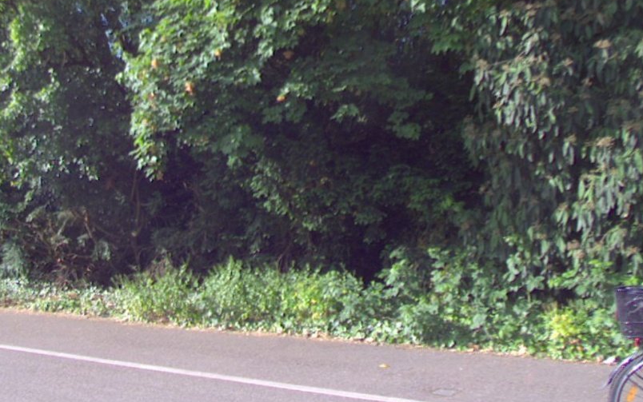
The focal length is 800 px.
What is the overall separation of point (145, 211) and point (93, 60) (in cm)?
259

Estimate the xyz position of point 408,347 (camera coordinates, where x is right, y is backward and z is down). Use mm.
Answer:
(843, -8340, 1437)

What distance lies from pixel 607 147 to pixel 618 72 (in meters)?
0.68

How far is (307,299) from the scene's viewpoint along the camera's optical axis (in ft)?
33.8

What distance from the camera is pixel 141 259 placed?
13767mm

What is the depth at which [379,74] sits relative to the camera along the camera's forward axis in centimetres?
874

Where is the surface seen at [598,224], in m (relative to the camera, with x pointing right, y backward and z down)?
(2.48, -7.96, 0.21)

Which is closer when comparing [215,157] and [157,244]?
[215,157]

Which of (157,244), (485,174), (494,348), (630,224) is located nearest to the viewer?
(494,348)

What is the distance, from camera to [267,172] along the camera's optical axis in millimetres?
10437

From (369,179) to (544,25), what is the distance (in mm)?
2945

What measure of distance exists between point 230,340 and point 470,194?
3.27m

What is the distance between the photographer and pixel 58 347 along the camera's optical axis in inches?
379

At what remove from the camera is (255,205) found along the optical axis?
1221cm

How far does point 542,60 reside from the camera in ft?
26.3

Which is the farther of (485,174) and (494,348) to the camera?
(485,174)

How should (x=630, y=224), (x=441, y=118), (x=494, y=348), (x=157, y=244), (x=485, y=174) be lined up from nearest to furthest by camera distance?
1. (x=494, y=348)
2. (x=630, y=224)
3. (x=485, y=174)
4. (x=441, y=118)
5. (x=157, y=244)

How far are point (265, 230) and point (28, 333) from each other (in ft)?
12.0

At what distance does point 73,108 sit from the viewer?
11308 millimetres

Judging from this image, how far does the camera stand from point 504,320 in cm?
921

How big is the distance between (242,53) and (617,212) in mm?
4014

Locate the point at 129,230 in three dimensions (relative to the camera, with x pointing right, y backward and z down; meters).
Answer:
(-3.27, -13.27, 0.49)
